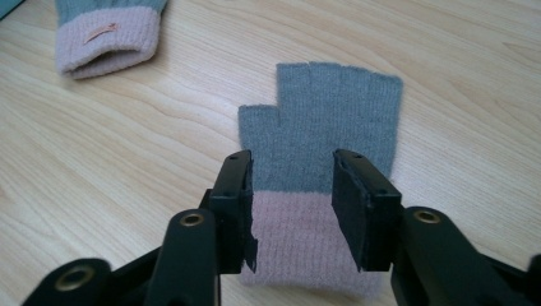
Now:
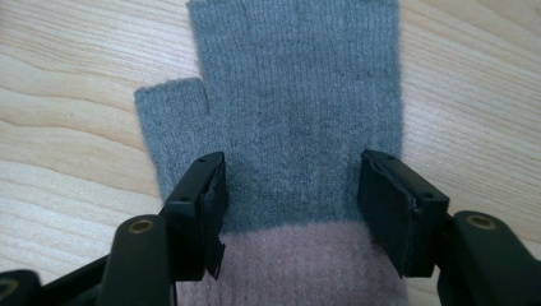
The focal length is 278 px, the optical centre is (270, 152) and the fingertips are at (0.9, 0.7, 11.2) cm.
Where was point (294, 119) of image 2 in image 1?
[329, 136]
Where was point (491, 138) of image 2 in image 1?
[455, 173]
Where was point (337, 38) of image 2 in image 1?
[362, 97]
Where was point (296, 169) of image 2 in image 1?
[327, 162]
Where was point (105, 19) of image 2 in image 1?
[226, 66]
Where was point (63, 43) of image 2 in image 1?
[200, 75]
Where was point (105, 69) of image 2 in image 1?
[221, 92]
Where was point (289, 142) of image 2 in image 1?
[325, 147]
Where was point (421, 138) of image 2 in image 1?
[408, 164]
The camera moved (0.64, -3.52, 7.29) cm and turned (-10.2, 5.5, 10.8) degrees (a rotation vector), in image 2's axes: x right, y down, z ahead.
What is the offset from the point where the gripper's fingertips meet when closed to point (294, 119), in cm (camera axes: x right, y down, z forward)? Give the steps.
In image 1: (329, 136)
Lens distortion: small
Without the rotation = (329, 136) rotated by (10.2, -5.5, -10.8) degrees = (294, 78)
Disparity in y = 78 − 119 = -41 px
Pixels from centre = 78 − 152 = -74 px
Depth = (focal length × move down − pixels from centre × move ahead) ÷ disparity = (278 × (-3.52) − (-74) × 7.29) ÷ (-41) = (-978.56 − (-539.46)) ÷ (-41) = -439.1 ÷ (-41) = 10.7 cm
Right of the camera = (x − centre x) × depth ÷ focal length = (294 − 270) × 10.7 ÷ 278 = 0.9 cm
Down from the camera = (y − centre y) × depth ÷ focal length = (119 − 152) × 10.7 ÷ 278 = -1.3 cm
Offset = (right, down, depth) − fingertips = (0.9, -1.3, 10.7) − (0.9, 0.7, 11.2) = (0.0, -2.0, -0.5) cm
Between the fingers? no
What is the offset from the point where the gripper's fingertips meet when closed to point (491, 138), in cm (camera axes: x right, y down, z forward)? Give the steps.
In image 1: (455, 173)
Lens distortion: small
Without the rotation = (455, 173) rotated by (10.2, -5.5, -10.8) degrees = (417, 93)
Disparity in x = 417 − 491 = -74 px
Pixels from centre = 417 − 270 = 147 px
Depth = (focal length × move right − pixels from centre × move ahead) ÷ disparity = (278 × 0.64 − 147 × 7.29) ÷ (-74) = (177.92 − 1071.63) ÷ (-74) = -893.71 ÷ (-74) = 12.1 cm
Right of the camera ≈ 9.8 cm
Down from the camera ≈ -0.6 cm
Offset = (right, down, depth) − fingertips = (9.8, -0.6, 12.1) − (0.9, 0.7, 11.2) = (8.9, -1.3, 0.9) cm
Between the fingers? no
